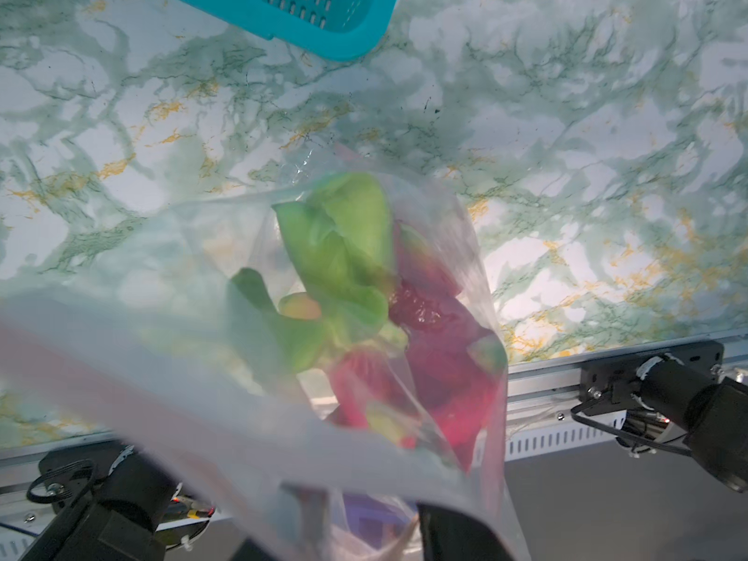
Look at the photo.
gripper pushed 0.09 m where it points... still short of the teal basket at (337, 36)?
[a] No
[b] Yes
Answer: b
sideways and vertical correction to aim the gripper at the teal basket?
[a] left 0.017 m, up 0.118 m
[b] left 0.017 m, down 0.118 m
Answer: a
